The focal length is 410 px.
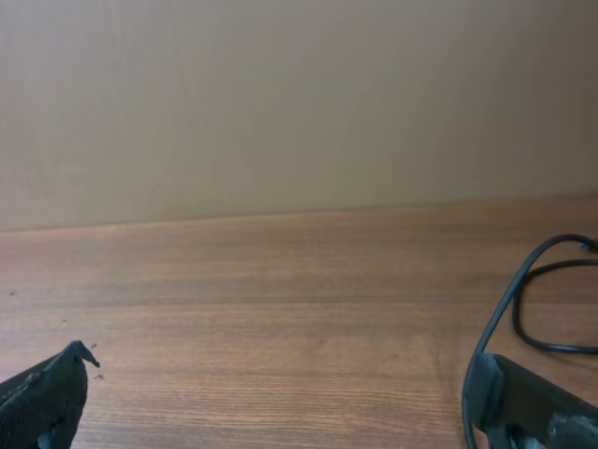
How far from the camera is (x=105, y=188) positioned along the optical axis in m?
0.65

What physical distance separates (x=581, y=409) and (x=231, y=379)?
310mm

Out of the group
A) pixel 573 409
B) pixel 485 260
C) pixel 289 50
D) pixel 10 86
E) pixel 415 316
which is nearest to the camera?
pixel 573 409

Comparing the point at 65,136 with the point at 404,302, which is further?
the point at 65,136

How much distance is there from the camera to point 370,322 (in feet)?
1.28

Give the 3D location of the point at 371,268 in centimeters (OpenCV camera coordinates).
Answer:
(8.4, 5.1, 47.4)

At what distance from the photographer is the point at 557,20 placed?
501 mm

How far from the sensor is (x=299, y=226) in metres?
0.60

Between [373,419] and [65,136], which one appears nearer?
[373,419]

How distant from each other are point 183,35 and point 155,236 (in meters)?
0.29

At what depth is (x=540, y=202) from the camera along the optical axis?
1.912 feet

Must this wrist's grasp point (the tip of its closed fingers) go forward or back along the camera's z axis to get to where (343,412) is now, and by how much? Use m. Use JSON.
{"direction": "forward", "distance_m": 0.209}

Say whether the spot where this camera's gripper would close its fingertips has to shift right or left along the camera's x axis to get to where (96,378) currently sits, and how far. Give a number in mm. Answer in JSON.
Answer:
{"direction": "left", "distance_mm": 180}

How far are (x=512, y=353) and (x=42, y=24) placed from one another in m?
0.69

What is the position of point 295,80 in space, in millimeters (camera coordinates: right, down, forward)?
(-5, -198, 555)

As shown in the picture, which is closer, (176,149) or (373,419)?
(373,419)

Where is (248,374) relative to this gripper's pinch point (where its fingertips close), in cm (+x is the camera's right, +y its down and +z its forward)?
(-4.0, 9.4, 25.1)

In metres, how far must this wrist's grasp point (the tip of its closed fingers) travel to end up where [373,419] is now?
0.23

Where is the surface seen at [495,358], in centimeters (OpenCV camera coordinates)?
(4.4, 3.0, 9.1)

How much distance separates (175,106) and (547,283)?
52.0 cm

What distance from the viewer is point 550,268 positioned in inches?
17.19

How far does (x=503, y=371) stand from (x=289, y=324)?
32.5 centimetres

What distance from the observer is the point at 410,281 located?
0.45 meters

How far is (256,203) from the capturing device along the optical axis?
2.114 feet

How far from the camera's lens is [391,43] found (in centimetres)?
52.5

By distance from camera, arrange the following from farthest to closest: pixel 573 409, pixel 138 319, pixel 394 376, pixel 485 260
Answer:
pixel 485 260
pixel 138 319
pixel 394 376
pixel 573 409
